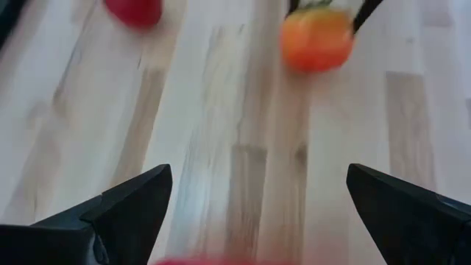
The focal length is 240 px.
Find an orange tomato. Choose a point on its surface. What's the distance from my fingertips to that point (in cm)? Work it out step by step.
Where the fingertips would meet: pixel (259, 176), depth ≈ 11.0 cm
Orange tomato: pixel (316, 28), depth ≈ 21.6 cm
Forward = object depth - fingertip depth = 21.6 - 11.0 = 10.6 cm
Right of the fingertips ≈ 6.2 cm
Down from the fingertips ≈ -11.6 cm
Distance = sqrt(forward^2 + right^2 + down^2) = sqrt(10.6^2 + 6.2^2 + (-11.6)^2) = 16.9 cm
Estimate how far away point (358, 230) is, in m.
0.235
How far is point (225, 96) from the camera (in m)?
0.284
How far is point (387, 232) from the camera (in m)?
0.082
